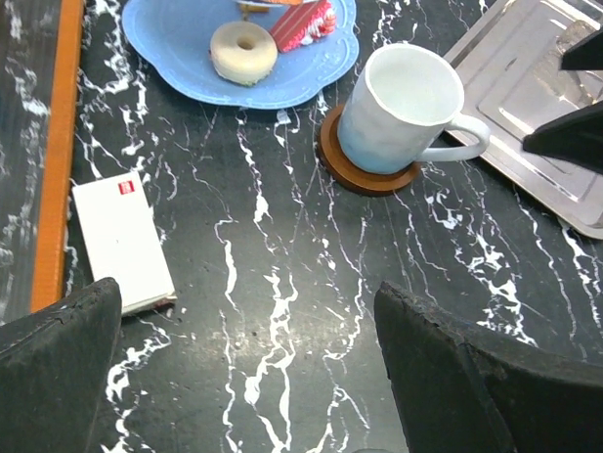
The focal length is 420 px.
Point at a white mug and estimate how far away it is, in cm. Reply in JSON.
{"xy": [406, 100], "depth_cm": 38.6}
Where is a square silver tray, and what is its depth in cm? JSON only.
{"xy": [503, 58], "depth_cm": 51.7}
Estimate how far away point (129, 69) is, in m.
0.441
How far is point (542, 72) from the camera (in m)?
0.517
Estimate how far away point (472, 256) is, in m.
0.409
